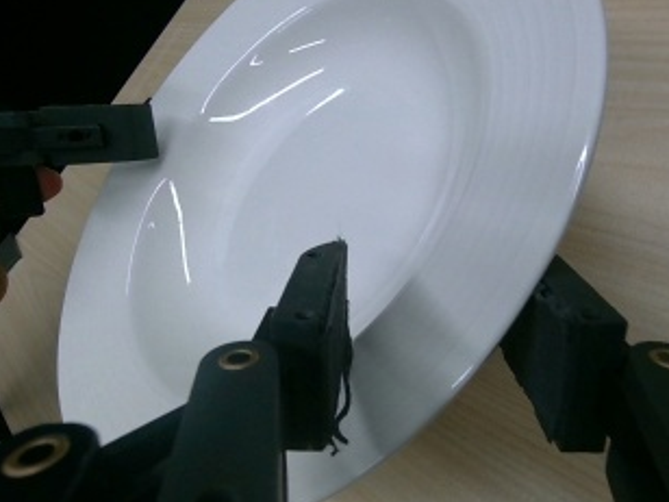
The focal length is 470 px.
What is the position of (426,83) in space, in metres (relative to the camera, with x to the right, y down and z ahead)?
(0.031, -0.055, 0.154)

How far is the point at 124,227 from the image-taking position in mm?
207

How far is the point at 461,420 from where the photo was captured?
156 millimetres

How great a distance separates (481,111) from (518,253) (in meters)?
0.040

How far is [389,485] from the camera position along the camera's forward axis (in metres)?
0.160

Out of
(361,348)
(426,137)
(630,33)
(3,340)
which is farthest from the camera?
(3,340)

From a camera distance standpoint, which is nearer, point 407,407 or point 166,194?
point 407,407

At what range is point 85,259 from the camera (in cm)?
20.2

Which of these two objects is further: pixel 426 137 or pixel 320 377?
pixel 426 137

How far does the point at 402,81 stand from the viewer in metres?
0.164

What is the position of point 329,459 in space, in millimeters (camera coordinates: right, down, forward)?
(-1, 37, 83)

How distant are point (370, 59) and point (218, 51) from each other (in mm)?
77

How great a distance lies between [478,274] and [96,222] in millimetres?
184

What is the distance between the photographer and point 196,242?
0.646 feet

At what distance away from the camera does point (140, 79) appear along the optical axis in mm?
423

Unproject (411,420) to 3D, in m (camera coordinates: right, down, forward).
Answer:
(0.013, 0.028, 0.077)

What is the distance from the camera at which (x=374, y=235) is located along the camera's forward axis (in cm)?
15.7

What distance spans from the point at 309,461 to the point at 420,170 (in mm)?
94

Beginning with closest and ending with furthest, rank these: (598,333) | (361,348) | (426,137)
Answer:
(598,333)
(361,348)
(426,137)

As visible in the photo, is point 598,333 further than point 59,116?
No

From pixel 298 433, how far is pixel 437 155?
94mm

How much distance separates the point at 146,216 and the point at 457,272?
159 mm

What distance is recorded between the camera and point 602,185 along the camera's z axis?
16.1 centimetres
